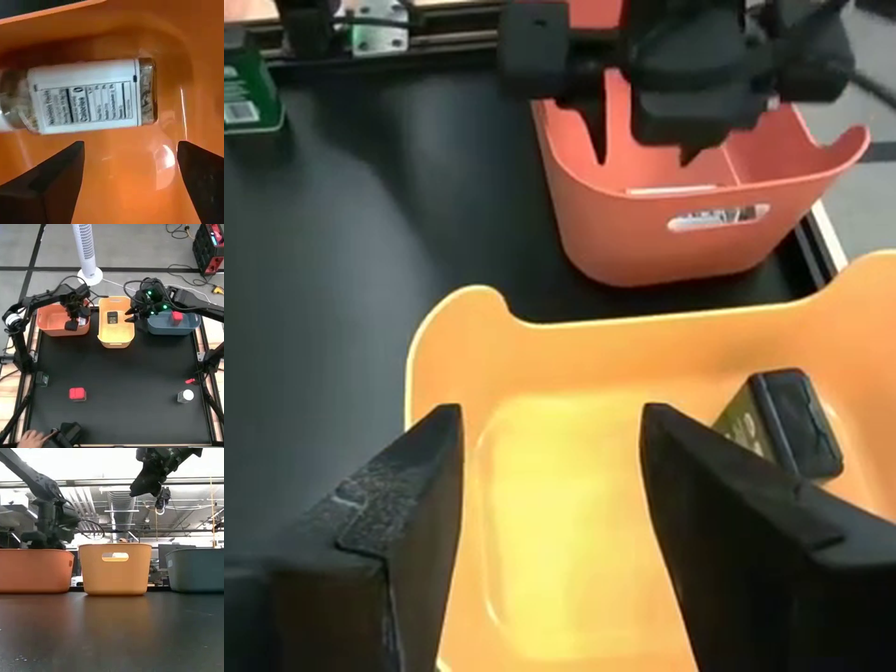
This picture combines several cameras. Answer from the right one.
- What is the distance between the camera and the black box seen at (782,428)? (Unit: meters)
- 0.306 meters.
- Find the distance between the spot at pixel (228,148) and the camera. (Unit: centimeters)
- 49.8 centimeters.
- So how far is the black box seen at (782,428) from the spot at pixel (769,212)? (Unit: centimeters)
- 12.9 centimeters.
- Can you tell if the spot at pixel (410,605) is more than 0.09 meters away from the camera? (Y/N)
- N.
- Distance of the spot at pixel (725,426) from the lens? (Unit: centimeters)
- 36.2 centimeters.
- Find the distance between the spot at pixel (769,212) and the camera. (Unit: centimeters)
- 36.0 centimeters.
